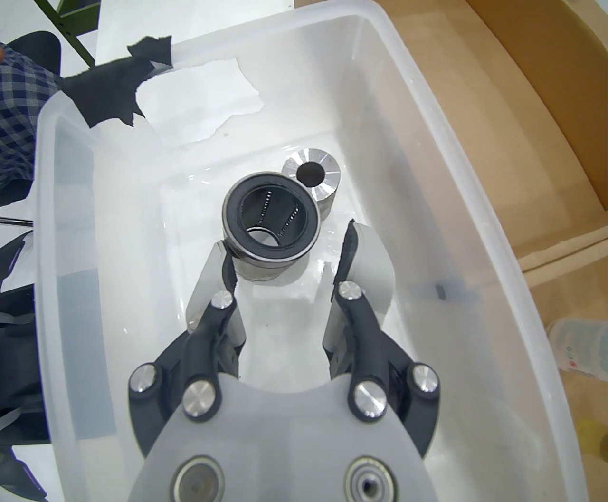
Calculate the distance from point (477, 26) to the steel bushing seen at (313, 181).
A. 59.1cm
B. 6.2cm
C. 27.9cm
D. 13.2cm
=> C
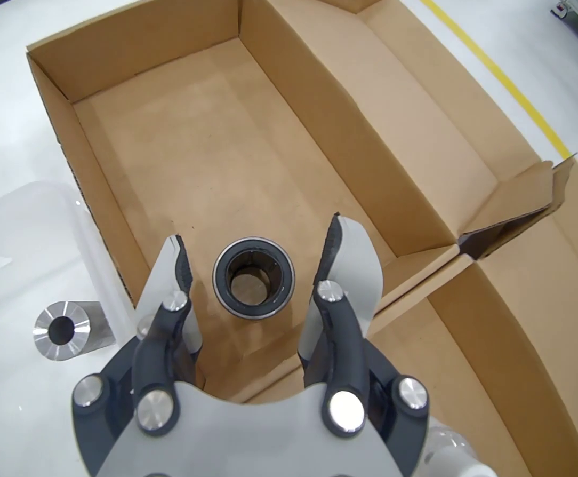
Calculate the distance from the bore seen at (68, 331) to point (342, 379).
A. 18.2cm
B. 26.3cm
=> A
